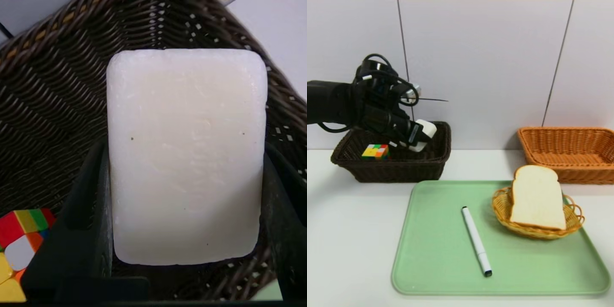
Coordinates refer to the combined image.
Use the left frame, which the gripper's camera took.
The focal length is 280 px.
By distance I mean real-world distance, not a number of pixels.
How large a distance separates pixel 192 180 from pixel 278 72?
9.4 cm

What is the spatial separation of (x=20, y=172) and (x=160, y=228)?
0.616 feet

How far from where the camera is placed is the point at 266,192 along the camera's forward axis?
11.0cm

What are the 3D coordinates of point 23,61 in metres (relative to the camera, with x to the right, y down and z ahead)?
(-0.080, -0.057, 0.171)

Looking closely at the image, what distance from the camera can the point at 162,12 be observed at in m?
0.190

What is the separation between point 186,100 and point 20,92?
0.134 m

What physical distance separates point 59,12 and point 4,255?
0.515 feet

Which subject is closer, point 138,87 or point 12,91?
point 138,87

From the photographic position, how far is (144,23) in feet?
0.646

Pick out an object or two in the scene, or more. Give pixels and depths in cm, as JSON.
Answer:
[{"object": "soap", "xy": [187, 154], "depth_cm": 11.0}]

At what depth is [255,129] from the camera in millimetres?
108

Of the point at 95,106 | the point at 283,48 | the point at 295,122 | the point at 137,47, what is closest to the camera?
the point at 295,122

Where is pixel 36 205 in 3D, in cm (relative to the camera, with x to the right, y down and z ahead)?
(-10.4, 4.7, 24.7)

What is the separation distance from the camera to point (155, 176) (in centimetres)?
11.1

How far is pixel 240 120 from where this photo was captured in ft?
0.353

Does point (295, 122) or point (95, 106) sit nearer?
point (295, 122)

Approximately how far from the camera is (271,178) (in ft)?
0.344

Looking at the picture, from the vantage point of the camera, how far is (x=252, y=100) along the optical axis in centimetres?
10.7
